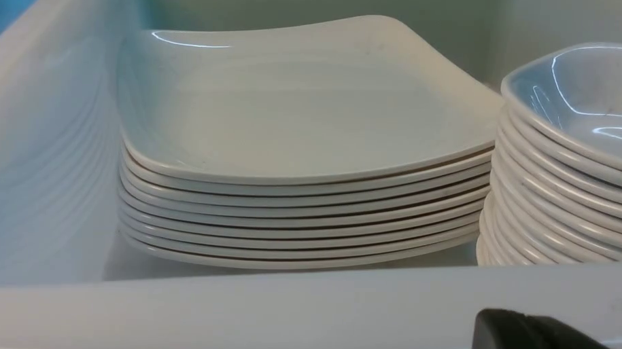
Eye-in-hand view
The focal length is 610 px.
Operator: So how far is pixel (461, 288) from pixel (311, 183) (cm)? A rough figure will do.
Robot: Measured in 3D, the distance from pixel (461, 288) to pixel (311, 183) is 17 cm.
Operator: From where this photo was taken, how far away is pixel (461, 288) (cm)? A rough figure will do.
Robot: The estimated depth of pixel (461, 288) from the camera is 14 cm.
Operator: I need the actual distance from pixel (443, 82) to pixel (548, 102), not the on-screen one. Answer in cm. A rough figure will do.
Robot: The straight-line distance between pixel (443, 82) and pixel (548, 102) is 13 cm.
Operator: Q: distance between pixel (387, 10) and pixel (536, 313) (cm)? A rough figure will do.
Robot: The segment joining pixel (387, 10) and pixel (536, 313) has a length of 46 cm.
